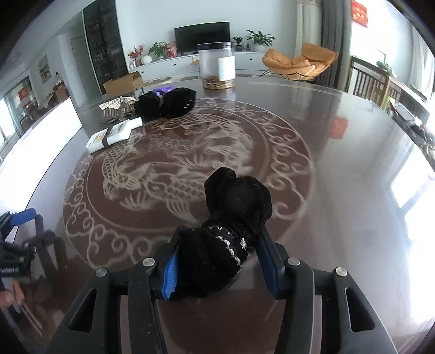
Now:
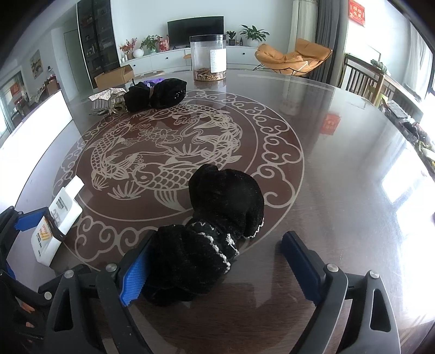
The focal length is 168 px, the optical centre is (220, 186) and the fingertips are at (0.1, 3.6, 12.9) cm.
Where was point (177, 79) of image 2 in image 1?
[186, 89]
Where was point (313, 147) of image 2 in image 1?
[322, 154]
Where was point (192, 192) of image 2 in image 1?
[210, 196]
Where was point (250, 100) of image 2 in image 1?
[259, 109]
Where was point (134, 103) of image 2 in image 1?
[144, 113]
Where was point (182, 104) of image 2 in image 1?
[192, 113]
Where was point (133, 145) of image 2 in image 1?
[144, 155]
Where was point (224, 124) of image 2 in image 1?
[235, 133]
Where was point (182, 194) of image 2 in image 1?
[194, 205]
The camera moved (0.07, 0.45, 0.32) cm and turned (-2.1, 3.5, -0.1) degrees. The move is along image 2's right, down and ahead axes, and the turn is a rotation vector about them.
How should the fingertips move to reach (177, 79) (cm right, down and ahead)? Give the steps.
Same point in image 1: (186, 89)
Lens distortion: too large to triangulate
Estimated depth ≈ 22.8 cm
Right of the camera ≈ -7.0 cm
Down from the camera ≈ -17.5 cm
From the fingertips = (right, down, depth) - fingertips = (-7.0, -17.5, 22.8) - (0.1, 3.6, 12.9) = (-7.1, -21.1, 9.9) cm
Between the fingers? no
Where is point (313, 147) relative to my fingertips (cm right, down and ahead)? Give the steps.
Same point in image 1: (322, 154)
Lens distortion: too large to triangulate
Estimated depth ≈ 18.6 cm
Right of the camera ≈ 11.9 cm
Down from the camera ≈ -4.9 cm
From the fingertips = (right, down, depth) - fingertips = (11.9, -4.9, 18.6) - (0.1, 3.6, 12.9) = (11.8, -8.5, 5.7) cm
Between the fingers? no
